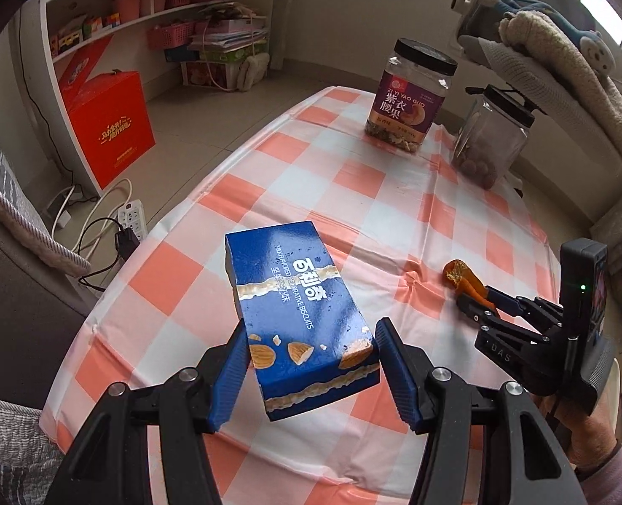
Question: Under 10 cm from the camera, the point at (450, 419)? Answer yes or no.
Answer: yes

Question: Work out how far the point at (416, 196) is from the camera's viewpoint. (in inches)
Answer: 12.4

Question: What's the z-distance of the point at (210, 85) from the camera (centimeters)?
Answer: 97.6

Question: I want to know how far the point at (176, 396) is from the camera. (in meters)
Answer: 0.062

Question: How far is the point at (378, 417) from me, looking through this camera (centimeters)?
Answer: 17.3

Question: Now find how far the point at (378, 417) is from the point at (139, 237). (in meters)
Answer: 0.573

